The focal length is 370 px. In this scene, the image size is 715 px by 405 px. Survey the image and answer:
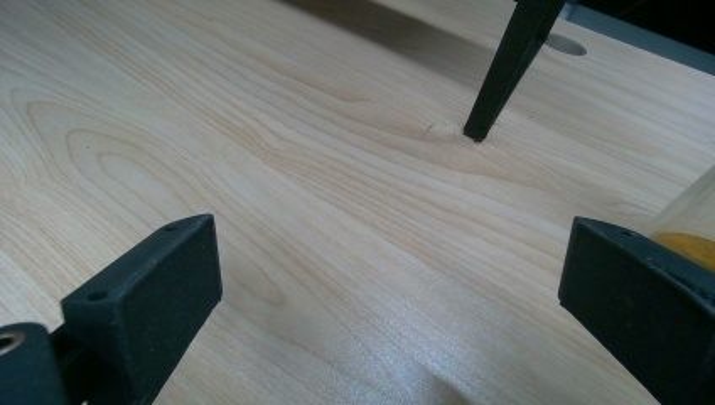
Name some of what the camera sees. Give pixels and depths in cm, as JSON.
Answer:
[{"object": "bottle", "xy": [685, 242], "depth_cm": 13.8}]

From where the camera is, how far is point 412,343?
0.145 meters

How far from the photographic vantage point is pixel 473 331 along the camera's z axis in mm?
153

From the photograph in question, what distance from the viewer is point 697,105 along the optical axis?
0.368m

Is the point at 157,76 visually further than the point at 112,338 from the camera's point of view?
Yes

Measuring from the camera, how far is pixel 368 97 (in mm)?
267

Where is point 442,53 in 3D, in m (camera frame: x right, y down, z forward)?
(0.081, -0.142, 0.348)

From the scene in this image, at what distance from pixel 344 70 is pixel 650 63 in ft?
1.304

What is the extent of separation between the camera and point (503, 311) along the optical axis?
0.534 feet

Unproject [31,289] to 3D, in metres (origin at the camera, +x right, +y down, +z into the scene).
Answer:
(-0.120, 0.032, 0.134)

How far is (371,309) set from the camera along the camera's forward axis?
6.00 inches

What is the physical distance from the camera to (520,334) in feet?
0.513

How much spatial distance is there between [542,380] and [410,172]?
4.78 inches

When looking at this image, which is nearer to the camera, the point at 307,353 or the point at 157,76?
the point at 307,353

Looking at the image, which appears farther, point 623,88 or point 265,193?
point 623,88

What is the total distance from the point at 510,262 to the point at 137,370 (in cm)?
16.6

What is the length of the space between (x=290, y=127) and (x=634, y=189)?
0.233 metres

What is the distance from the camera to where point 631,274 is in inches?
3.03
